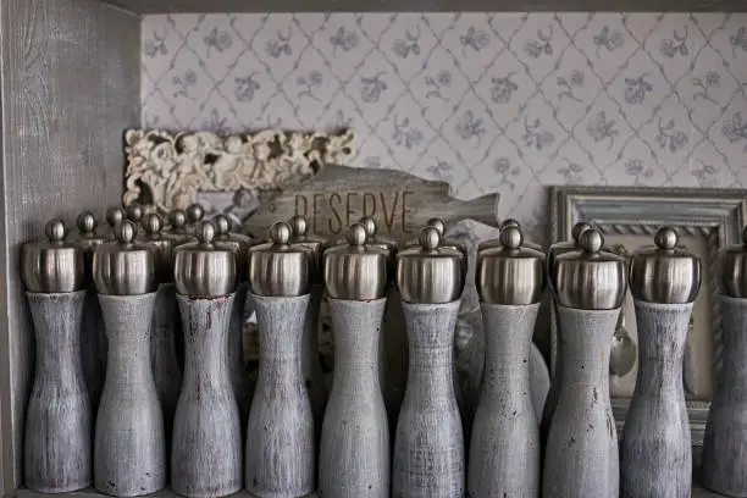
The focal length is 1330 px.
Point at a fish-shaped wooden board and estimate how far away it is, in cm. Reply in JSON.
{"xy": [369, 199], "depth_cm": 124.2}
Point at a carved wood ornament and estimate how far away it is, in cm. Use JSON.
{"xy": [225, 161], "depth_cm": 126.3}
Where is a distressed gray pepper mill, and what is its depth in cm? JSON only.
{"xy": [56, 366], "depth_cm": 106.4}
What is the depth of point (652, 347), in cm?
101.9
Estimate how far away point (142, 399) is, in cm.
105.5
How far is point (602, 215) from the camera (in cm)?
122.1
